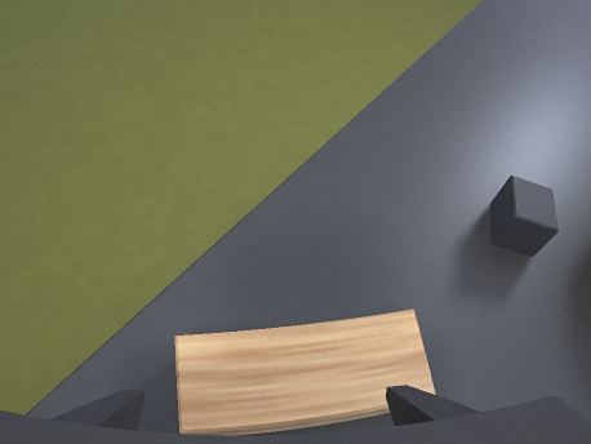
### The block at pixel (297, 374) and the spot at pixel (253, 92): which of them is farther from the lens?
The spot at pixel (253, 92).

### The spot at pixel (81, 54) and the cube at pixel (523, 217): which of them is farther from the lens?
The spot at pixel (81, 54).

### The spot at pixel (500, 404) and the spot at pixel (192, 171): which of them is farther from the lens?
The spot at pixel (192, 171).

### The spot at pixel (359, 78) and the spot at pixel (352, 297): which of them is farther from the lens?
The spot at pixel (359, 78).

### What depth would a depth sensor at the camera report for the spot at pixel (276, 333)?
177 mm.

